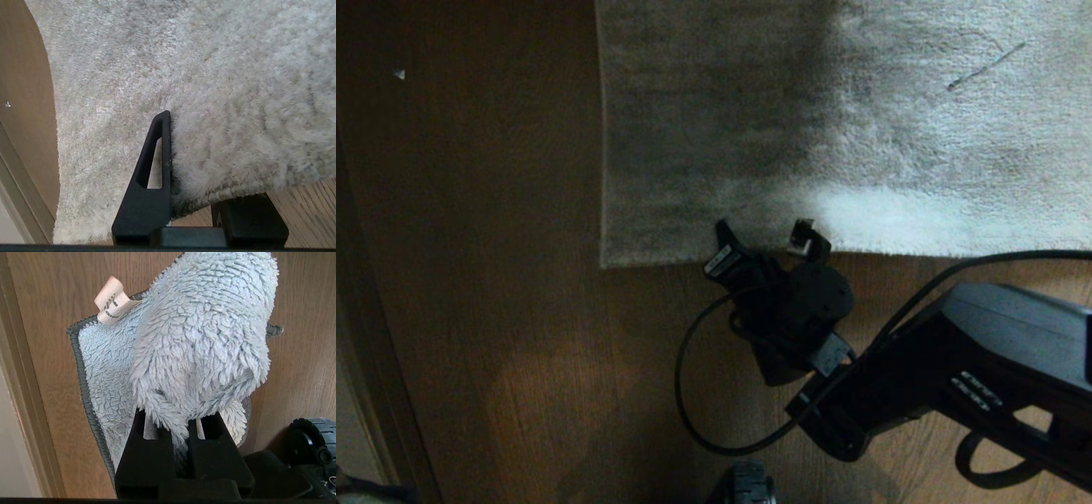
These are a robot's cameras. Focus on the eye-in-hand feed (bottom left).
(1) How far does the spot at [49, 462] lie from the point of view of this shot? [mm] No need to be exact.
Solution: Looks like 556 millimetres.
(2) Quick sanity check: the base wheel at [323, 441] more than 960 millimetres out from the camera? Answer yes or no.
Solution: No
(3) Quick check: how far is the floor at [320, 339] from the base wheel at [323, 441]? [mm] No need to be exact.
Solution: The distance is about 199 millimetres.
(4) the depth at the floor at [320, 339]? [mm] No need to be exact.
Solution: I'd say 472 millimetres.
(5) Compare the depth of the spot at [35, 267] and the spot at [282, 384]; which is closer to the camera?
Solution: The spot at [35, 267], I think.
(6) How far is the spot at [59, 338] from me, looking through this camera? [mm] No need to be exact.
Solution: Close to 461 millimetres.
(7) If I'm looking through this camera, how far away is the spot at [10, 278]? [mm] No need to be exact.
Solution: Roughly 414 millimetres from the viewpoint.
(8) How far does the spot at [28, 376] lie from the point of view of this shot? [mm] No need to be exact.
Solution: It's about 475 millimetres away.
